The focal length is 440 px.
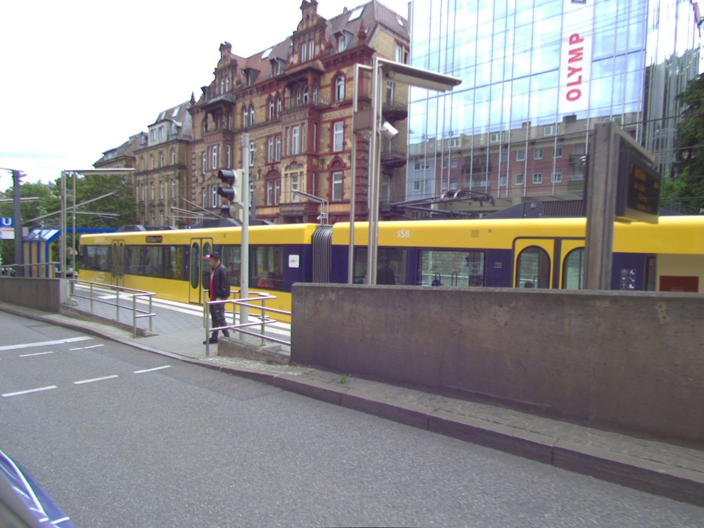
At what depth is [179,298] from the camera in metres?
15.3

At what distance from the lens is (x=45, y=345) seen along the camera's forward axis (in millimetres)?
9239

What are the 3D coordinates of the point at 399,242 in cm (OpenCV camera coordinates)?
(95, -42, 867)

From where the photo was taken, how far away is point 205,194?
45260mm

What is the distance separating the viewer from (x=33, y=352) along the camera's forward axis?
8391mm

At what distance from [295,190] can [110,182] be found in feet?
139

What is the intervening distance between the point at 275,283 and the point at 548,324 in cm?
853

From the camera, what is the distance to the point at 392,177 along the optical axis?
34634 millimetres

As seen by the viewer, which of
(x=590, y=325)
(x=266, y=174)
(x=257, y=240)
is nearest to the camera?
(x=590, y=325)

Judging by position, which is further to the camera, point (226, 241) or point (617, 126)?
point (226, 241)

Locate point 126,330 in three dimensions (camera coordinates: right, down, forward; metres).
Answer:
(-5.12, 1.46, 10.26)

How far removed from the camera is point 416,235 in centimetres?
857

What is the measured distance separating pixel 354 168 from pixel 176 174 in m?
51.0

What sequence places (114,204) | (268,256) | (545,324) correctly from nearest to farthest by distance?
(545,324) → (268,256) → (114,204)

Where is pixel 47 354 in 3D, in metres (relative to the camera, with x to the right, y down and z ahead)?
(-5.44, 1.58, 8.15)

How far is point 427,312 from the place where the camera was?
4.49m

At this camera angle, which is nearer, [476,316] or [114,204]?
[476,316]

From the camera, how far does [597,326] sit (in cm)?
339

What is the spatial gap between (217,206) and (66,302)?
30892mm

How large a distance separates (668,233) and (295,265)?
7.76 m

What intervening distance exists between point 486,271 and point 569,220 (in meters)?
1.56

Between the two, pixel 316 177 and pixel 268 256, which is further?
pixel 316 177

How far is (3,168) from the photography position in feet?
61.1
